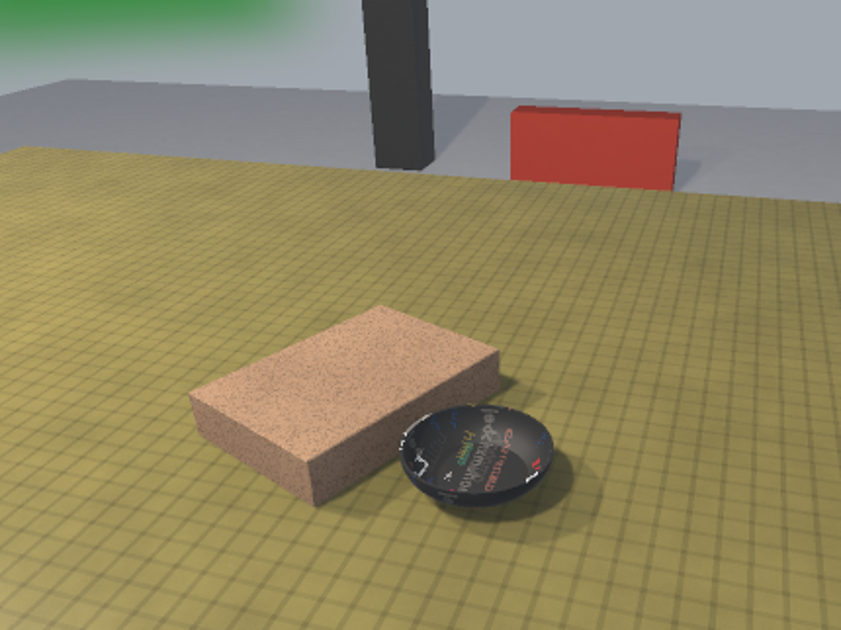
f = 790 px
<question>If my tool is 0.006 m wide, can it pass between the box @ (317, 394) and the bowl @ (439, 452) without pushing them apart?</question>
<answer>Yes</answer>
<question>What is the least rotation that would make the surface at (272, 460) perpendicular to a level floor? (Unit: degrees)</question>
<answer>0</answer>
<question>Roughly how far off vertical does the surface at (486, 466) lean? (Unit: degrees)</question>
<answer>90</answer>
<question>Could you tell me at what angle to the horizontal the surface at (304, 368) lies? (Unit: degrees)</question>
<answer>0</answer>
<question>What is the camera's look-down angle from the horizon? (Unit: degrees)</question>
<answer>25</answer>
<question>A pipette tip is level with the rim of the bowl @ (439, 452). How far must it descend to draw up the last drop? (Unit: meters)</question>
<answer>0.020</answer>
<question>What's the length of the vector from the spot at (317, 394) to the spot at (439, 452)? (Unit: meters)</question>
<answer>0.085</answer>
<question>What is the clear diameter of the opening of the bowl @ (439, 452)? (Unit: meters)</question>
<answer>0.086</answer>
